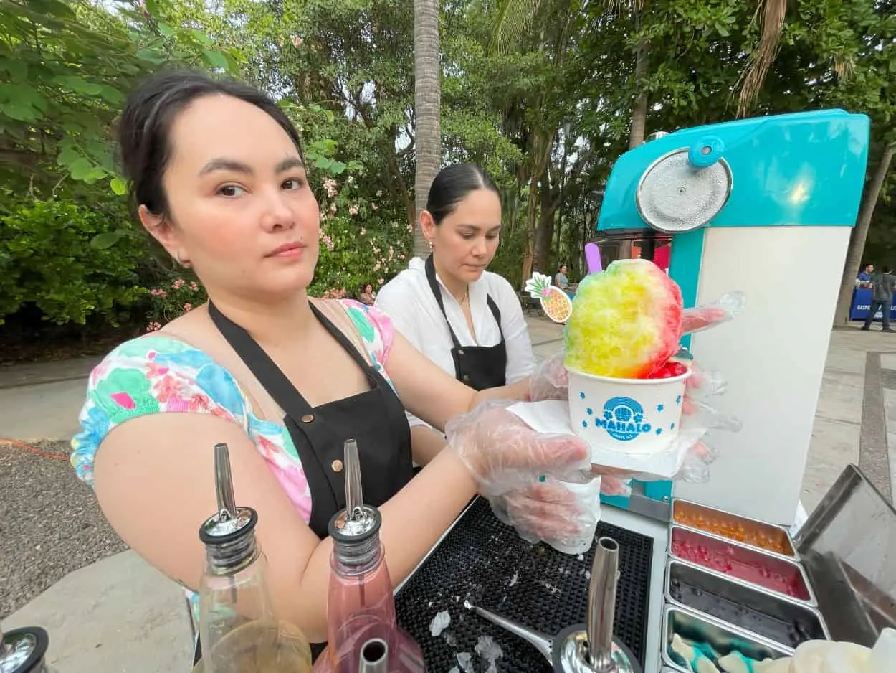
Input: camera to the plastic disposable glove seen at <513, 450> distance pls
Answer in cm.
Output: 48.9 cm
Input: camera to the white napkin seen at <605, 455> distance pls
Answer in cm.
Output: 48.4 cm
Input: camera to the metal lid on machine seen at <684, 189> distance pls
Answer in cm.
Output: 75.3 cm
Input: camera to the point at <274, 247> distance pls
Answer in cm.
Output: 50.6 cm
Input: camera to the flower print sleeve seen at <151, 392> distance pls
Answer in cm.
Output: 43.3 cm
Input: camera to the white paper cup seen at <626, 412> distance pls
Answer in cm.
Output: 47.5 cm
